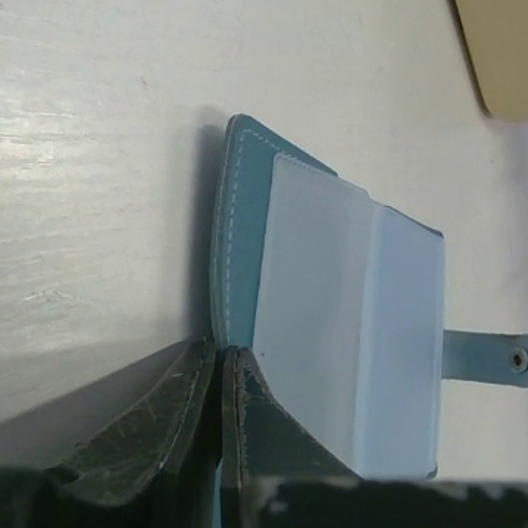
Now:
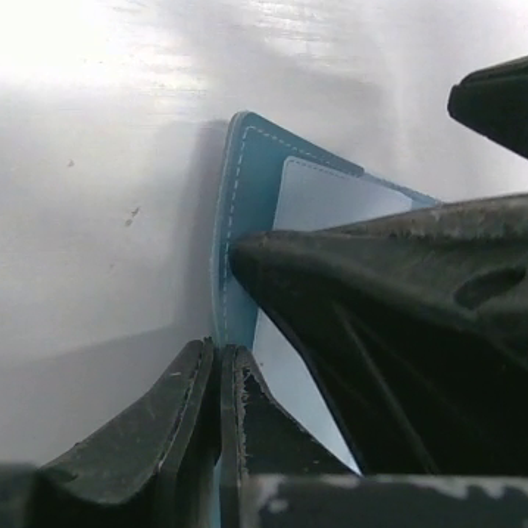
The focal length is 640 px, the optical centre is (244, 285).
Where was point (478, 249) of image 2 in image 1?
moved
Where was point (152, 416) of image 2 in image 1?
on the gripper
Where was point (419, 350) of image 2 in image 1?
moved
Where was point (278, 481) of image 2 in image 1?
on the gripper
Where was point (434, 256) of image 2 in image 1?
moved
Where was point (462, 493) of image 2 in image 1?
on the gripper
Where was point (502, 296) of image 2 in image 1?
moved
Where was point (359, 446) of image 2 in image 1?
moved
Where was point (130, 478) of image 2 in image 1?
on the gripper
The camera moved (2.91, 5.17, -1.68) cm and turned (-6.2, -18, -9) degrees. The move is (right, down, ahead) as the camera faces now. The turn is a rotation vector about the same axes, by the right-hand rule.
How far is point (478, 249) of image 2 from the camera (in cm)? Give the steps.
Match in image 1: it moved, so can't triangulate
Depth by eye ≈ 8.8 cm
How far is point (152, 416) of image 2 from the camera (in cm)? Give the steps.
Match in image 1: it moves with the camera, so can't triangulate
Depth by eye ≈ 9.8 cm
